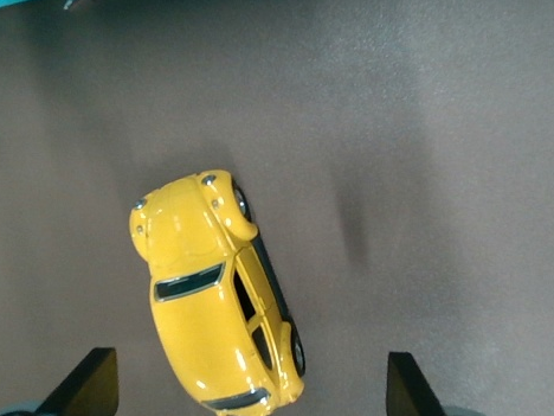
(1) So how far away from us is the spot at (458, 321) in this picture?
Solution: 18.7 cm.
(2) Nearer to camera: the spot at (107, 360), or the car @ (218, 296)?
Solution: The spot at (107, 360).
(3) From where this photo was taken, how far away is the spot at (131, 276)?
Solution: 21.0 cm.
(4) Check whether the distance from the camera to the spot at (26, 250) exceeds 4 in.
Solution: Yes.
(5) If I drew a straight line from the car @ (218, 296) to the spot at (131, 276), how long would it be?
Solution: 6.2 cm.
